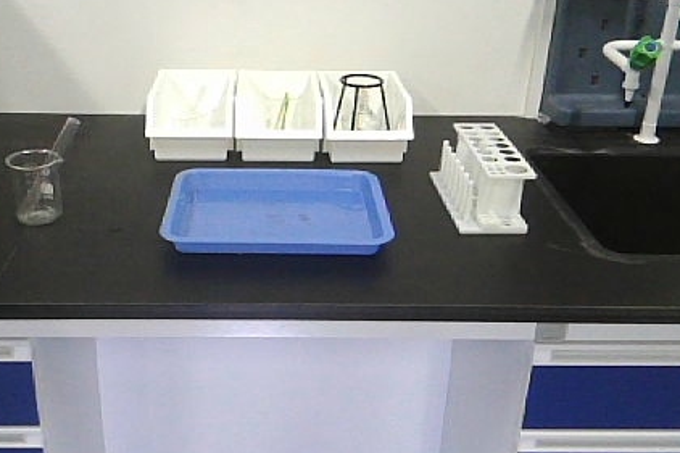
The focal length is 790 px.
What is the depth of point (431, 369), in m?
1.487
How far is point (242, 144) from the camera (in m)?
1.424
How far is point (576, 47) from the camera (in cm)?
158.0
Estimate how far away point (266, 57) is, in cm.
160.7
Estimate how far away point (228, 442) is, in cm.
156.1
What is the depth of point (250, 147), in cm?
141.3
